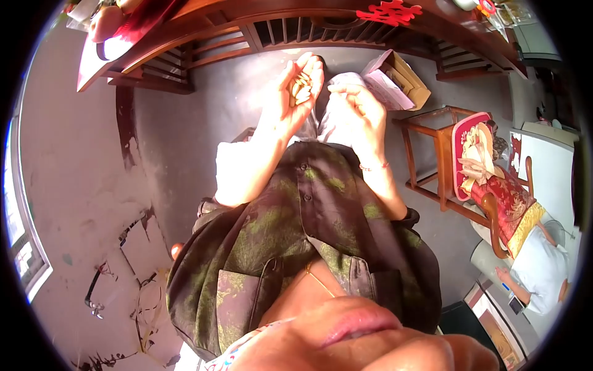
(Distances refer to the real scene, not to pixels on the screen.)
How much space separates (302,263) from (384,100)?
3.116 feet

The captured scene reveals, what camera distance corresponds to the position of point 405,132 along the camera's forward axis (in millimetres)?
915

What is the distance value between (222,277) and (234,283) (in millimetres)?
23

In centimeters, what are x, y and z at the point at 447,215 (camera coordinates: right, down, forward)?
(120.3, 25.7, 114.8)

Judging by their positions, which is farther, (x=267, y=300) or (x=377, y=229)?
(x=377, y=229)

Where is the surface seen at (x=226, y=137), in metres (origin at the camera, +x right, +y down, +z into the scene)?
(-0.386, -0.247, 0.968)

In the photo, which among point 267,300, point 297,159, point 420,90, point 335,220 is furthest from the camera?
point 420,90

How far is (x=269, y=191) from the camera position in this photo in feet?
1.001

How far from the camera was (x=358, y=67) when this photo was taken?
0.868m

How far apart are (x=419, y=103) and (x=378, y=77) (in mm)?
228

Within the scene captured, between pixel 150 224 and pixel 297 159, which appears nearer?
pixel 297 159

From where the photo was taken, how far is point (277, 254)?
21.7 cm

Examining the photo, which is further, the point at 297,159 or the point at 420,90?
the point at 420,90

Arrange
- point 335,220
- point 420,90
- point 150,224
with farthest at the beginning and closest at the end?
point 150,224
point 420,90
point 335,220

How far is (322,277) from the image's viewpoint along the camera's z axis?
0.200m

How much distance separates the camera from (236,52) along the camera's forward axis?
807mm

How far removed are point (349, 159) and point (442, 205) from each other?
0.702 meters

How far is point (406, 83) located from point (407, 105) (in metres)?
0.170

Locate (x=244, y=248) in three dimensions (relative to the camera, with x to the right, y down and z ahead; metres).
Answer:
(-0.069, 0.085, 0.230)

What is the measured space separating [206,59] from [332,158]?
953 mm

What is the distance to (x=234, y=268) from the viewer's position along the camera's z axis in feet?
0.682

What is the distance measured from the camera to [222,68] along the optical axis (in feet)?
2.786

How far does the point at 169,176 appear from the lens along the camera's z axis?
1.007 metres
